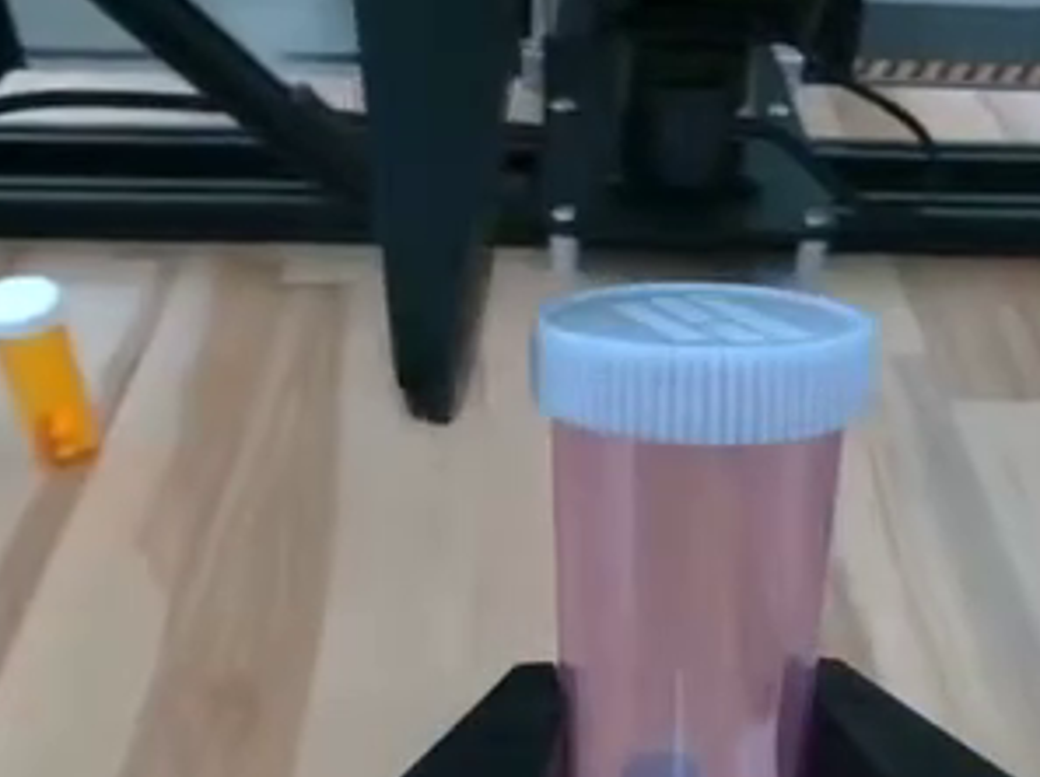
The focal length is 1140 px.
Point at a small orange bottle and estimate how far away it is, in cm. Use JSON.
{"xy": [22, 302], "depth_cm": 35.9}
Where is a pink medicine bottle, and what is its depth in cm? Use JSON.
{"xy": [698, 376], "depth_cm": 7.9}
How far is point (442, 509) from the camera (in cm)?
38.3
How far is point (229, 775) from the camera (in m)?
0.304
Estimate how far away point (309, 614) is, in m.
0.347
